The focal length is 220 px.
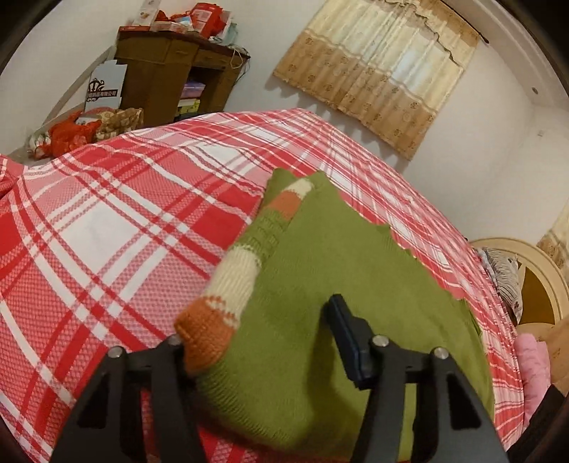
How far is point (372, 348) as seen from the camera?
7.2cm

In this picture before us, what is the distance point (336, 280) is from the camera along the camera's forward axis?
0.445 feet

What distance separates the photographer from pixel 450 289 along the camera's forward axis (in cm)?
33.6

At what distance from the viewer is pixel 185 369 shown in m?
0.067

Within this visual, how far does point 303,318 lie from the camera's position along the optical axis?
0.104 metres

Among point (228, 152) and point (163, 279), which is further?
point (228, 152)

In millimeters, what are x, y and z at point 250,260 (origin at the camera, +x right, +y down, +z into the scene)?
(-14, 9, 110)

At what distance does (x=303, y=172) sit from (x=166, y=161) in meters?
0.197

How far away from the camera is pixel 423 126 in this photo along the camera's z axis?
145.6cm

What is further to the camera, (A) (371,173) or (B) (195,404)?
(A) (371,173)

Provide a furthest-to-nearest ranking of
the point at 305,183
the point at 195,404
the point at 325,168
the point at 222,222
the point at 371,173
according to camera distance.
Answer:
the point at 371,173 > the point at 325,168 > the point at 305,183 > the point at 222,222 > the point at 195,404

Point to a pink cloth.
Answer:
[533,367]

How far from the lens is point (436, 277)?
337 mm

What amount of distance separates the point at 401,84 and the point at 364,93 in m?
0.385

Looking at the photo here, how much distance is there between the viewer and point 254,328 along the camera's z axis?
0.291 ft

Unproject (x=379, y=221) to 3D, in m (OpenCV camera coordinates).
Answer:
(0.176, -0.037, 0.345)

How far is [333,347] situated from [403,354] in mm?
42

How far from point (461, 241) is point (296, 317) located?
1.352m

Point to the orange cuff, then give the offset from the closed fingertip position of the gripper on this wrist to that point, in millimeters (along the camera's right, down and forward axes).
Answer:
[206, 331], offset (-26, -1, -56)
